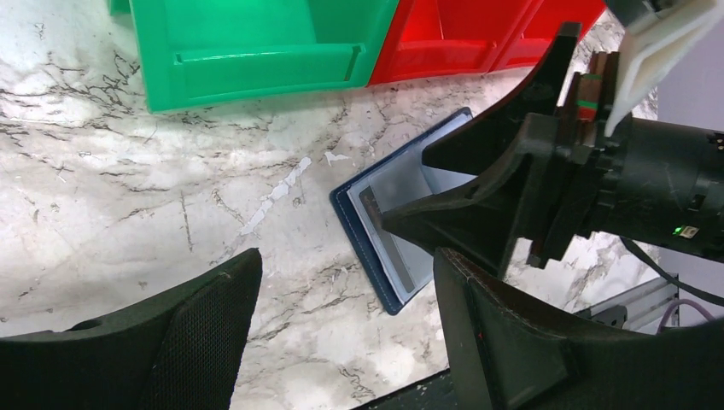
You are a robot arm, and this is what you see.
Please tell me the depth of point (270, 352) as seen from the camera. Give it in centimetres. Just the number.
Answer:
22.3
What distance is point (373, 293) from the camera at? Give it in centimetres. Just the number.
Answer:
26.8
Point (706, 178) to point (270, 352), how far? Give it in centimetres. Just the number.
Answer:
23.2
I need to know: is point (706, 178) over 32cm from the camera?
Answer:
No.
